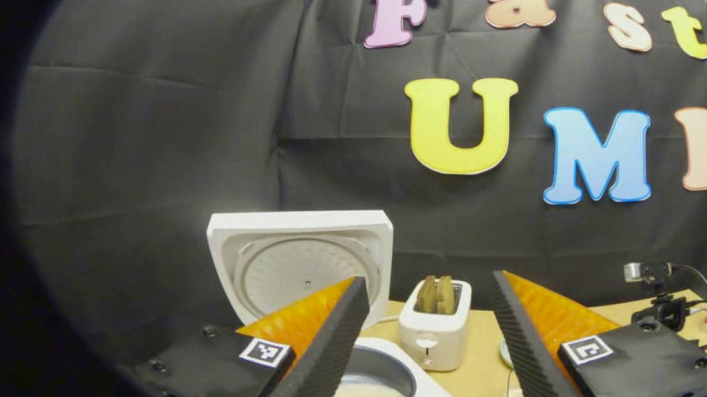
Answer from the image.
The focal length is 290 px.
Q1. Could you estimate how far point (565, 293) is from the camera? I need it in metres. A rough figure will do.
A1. 0.67 m

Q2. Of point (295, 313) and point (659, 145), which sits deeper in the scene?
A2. point (659, 145)

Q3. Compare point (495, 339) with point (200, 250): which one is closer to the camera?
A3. point (495, 339)

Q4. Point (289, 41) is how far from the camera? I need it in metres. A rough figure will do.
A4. 1.03 m

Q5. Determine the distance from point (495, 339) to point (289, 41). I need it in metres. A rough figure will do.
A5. 1.44 m

